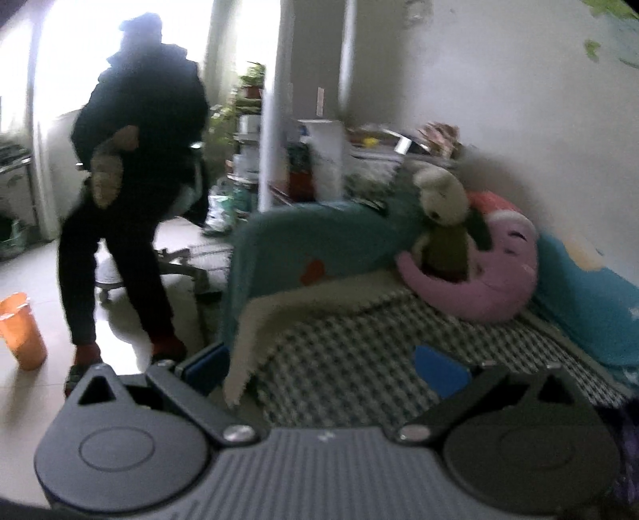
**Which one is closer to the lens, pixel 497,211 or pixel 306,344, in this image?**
Pixel 306,344.

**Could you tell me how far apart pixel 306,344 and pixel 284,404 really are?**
Around 0.100 meters.

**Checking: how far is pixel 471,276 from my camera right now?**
Around 0.589 meters.

